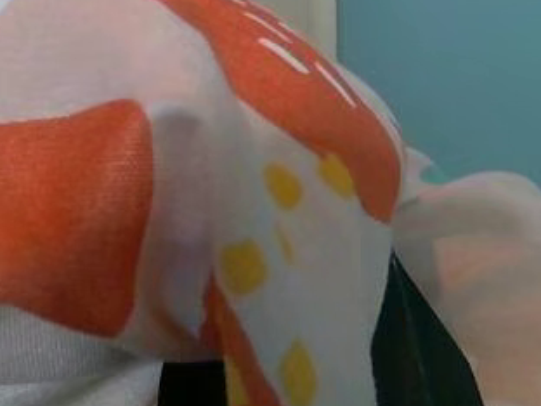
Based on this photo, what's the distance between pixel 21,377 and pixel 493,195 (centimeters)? approximately 8.5cm
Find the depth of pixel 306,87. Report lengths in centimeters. approximately 7.1cm
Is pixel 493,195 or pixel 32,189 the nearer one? pixel 32,189
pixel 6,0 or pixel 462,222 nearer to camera pixel 6,0
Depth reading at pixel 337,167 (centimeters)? approximately 7.1cm
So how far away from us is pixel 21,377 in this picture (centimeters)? approximately 7.3cm
